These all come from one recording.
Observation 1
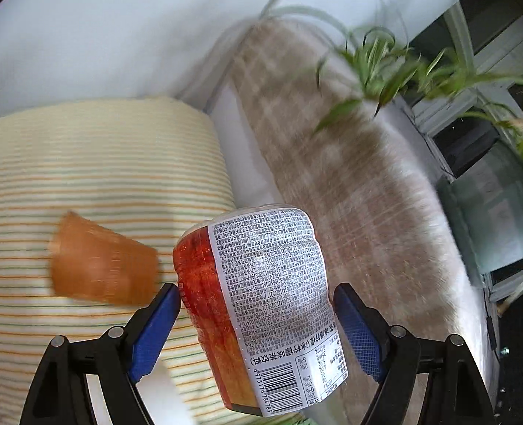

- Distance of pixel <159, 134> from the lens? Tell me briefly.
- Around 25.0 centimeters.
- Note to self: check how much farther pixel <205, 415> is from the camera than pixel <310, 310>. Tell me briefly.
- By about 4.0 centimeters.
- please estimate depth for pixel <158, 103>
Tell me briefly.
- 27.7 centimeters from the camera.
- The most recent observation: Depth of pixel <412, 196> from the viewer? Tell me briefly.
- 10.9 centimeters, roughly.
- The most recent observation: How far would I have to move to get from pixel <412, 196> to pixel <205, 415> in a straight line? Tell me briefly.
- I'd say 22.5 centimeters.
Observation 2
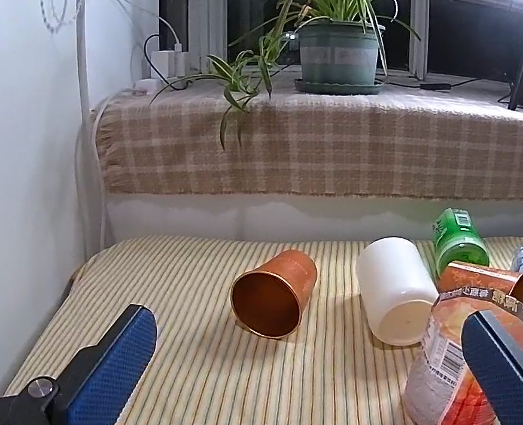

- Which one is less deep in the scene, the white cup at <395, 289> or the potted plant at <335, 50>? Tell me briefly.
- The white cup is closest.
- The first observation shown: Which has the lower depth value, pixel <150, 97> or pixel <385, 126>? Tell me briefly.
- I'd say pixel <385, 126>.
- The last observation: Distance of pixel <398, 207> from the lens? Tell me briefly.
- It's 50.0 centimeters away.
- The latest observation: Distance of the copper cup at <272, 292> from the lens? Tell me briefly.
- Looks like 37.8 centimeters.
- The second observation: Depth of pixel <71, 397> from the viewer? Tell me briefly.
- Its depth is about 6.8 centimeters.
